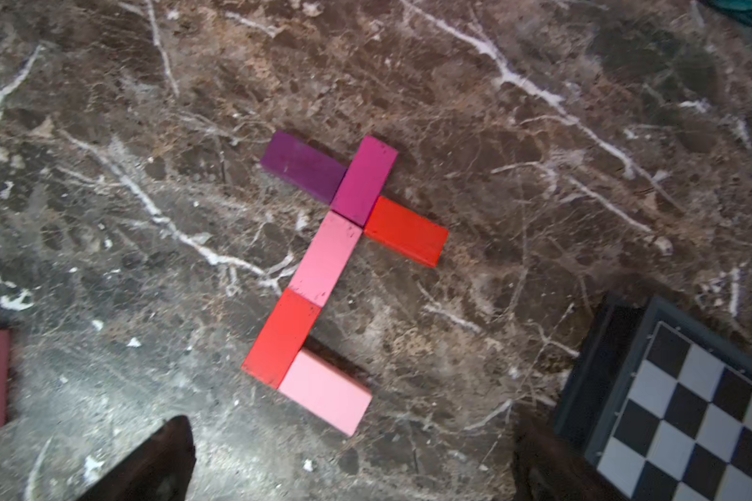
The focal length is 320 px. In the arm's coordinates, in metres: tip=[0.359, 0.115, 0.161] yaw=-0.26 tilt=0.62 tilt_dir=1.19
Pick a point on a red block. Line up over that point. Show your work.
Red block: at (295, 314)
Going straight down, the gripper lands at: (335, 351)
Error right in the picture ~ -0.029 m
Error up in the picture ~ 0.025 m
Picture right, in the arm's axes = (cos(yaw), sin(yaw)) = (cos(-0.26), sin(-0.26)) = (0.966, -0.257)
Picture up, in the arm's axes = (-sin(yaw), cos(yaw)) = (0.257, 0.966)
Move = error right * picture right + error up * picture up = -0.029 * (0.966, -0.257) + 0.025 * (0.257, 0.966) = (-0.022, 0.032) m
New position = tip + move = (0.359, 0.115) + (-0.022, 0.032) = (0.337, 0.147) m
Distance to move = sqrt((-0.022)**2 + 0.032**2) = 0.039 m
Lined up already (within 0.02 m)? 0.039 >= 0.02, so no
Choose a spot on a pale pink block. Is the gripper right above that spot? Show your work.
Pale pink block: at (318, 385)
Going straight down, the gripper lands at: (335, 351)
Error right in the picture ~ -0.013 m
Error up in the picture ~ -0.021 m
Picture right, in the arm's axes = (cos(yaw), sin(yaw)) = (cos(-0.26), sin(-0.26)) = (0.966, -0.257)
Picture up, in the arm's axes = (-sin(yaw), cos(yaw)) = (0.257, 0.966)
Move = error right * picture right + error up * picture up = -0.013 * (0.966, -0.257) + (-0.021) * (0.257, 0.966) = (-0.018, -0.017) m
New position = tip + move = (0.359, 0.115) + (-0.018, -0.017) = (0.341, 0.098) m
Distance to move = sqrt((-0.018)**2 + (-0.017)**2) = 0.025 m
Lined up (within 0.02 m)? 0.025 >= 0.02, so no
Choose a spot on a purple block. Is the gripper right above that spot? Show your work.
Purple block: at (292, 160)
Going straight down, the gripper lands at: (335, 351)
Error right in the picture ~ -0.035 m
Error up in the picture ~ 0.130 m
Picture right, in the arm's axes = (cos(yaw), sin(yaw)) = (cos(-0.26), sin(-0.26)) = (0.966, -0.257)
Picture up, in the arm's axes = (-sin(yaw), cos(yaw)) = (0.257, 0.966)
Move = error right * picture right + error up * picture up = -0.035 * (0.966, -0.257) + 0.130 * (0.257, 0.966) = (0.000, 0.135) m
New position = tip + move = (0.359, 0.115) + (0.000, 0.135) = (0.359, 0.250) m
Distance to move = sqrt(0.000**2 + 0.135**2) = 0.135 m
Lined up (within 0.02 m)? 0.135 >= 0.02, so no
